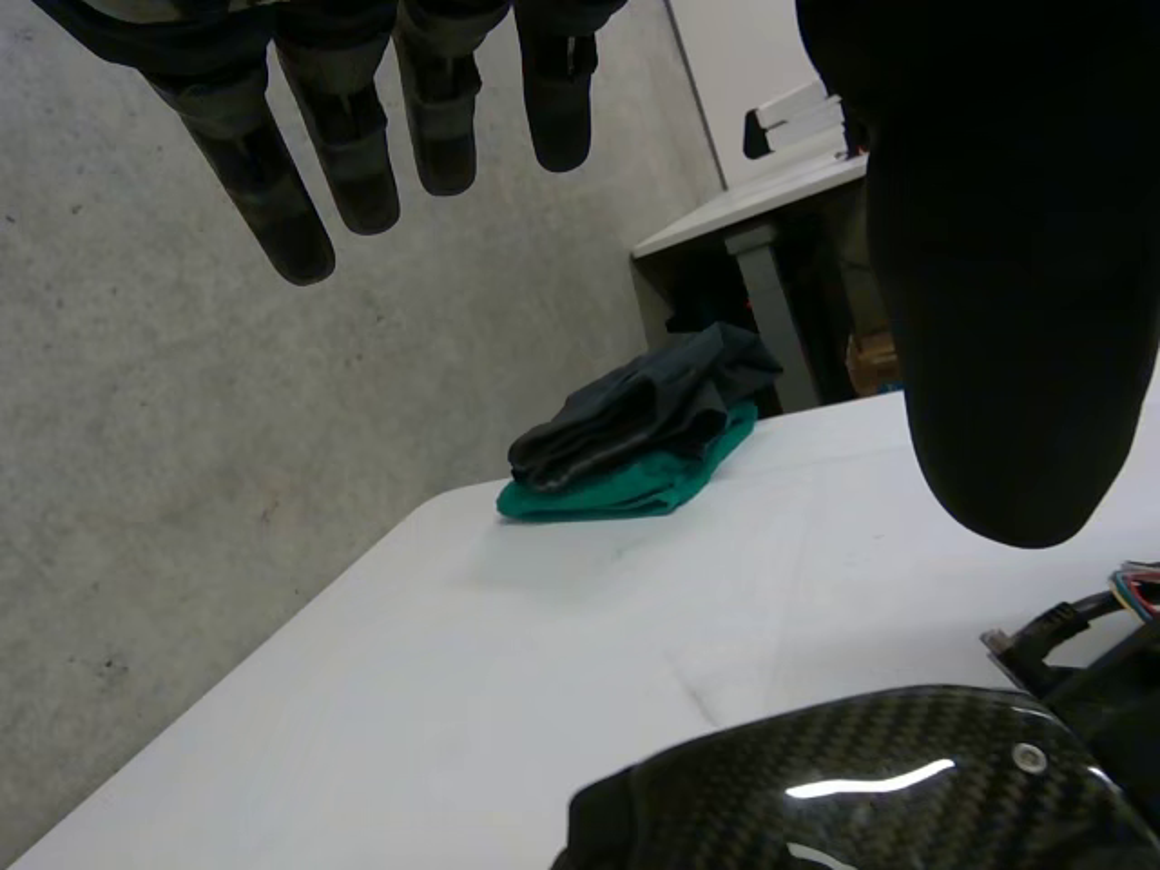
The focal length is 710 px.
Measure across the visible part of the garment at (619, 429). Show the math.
Real size ~ 28.3 cm
Edge pixels: (513, 474), (777, 362)
Apparent size = sqrt((777 - 513)**2 + (474 - 362)**2) = 287 px
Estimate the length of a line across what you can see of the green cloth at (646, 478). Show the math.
Real size ~ 22.2 cm
Edge pixels: (527, 520), (734, 448)
Apparent size = sqrt((734 - 527)**2 + (520 - 448)**2) = 219 px
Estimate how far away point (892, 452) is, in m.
0.571
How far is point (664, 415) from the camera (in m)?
0.614
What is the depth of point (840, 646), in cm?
39.2
